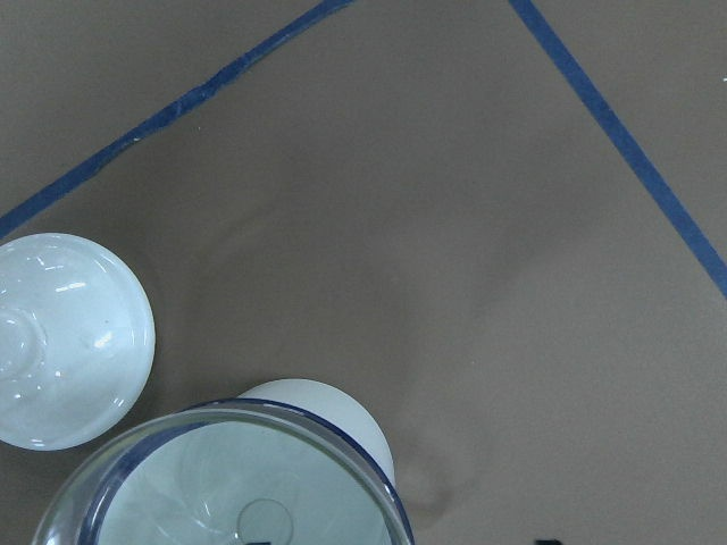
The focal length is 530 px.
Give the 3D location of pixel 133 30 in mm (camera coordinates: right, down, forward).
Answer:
(-123, -131, 280)

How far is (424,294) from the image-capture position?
0.263 meters

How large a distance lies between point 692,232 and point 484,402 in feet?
0.431

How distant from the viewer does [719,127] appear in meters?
0.260

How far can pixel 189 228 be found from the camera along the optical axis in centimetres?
27.2

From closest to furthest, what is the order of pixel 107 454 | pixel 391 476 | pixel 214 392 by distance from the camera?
pixel 107 454 < pixel 391 476 < pixel 214 392

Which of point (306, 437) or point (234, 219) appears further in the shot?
point (234, 219)

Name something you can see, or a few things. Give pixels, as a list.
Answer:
- funnel (216,493)
- mug (341,414)

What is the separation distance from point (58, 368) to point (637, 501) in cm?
28.4

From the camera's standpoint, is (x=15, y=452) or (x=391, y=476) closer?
(x=391, y=476)

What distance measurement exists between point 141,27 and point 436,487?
282 mm

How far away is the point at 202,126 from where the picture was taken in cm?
27.5

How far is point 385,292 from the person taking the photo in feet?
0.867

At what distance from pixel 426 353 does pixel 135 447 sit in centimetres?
14.3

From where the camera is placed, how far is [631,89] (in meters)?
0.264

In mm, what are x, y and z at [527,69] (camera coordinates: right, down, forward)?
(83, -104, 267)

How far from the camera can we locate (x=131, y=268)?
0.895ft

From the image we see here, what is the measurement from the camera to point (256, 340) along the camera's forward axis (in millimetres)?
267
